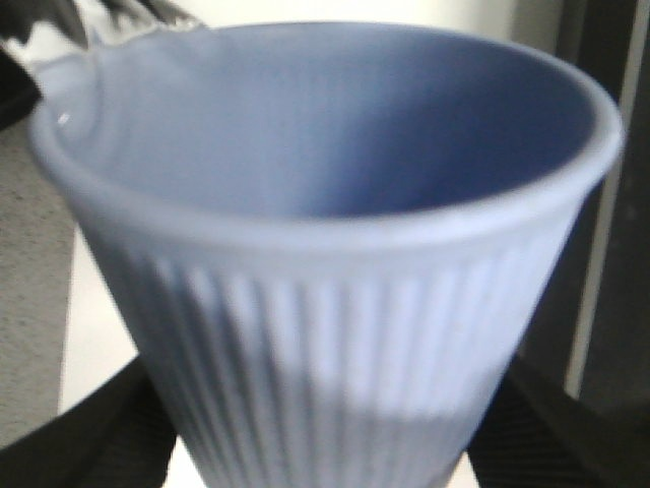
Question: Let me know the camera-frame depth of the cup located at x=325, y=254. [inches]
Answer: Approximately 1.9 in.

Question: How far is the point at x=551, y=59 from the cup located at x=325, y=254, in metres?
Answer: Approximately 0.065 m.

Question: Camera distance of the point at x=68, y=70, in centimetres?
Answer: Approximately 8.7 cm.

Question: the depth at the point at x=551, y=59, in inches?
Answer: Approximately 3.5 in.

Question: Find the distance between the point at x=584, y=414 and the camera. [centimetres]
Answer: Approximately 7.6 cm.

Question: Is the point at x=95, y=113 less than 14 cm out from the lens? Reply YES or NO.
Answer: YES.

